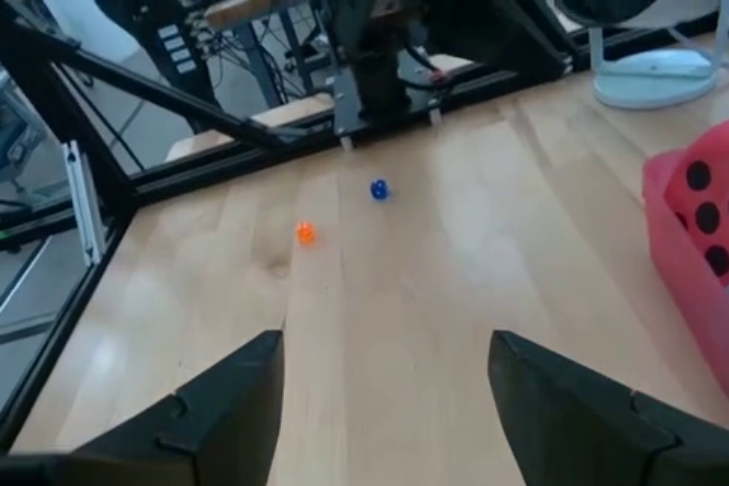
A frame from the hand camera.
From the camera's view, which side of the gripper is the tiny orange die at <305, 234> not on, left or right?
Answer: right
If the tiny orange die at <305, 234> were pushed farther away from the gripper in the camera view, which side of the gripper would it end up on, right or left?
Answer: left
